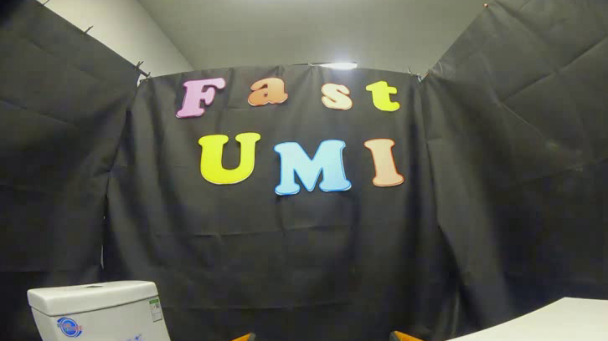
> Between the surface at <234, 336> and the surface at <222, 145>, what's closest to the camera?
the surface at <234, 336>
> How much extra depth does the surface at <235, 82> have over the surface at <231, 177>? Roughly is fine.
~0.3 m
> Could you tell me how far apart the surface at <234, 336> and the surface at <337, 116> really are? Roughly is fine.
~1.3 m
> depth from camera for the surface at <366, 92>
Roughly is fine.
~1.6 m
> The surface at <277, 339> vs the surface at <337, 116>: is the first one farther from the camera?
no
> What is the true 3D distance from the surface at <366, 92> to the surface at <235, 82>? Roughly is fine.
~0.8 m
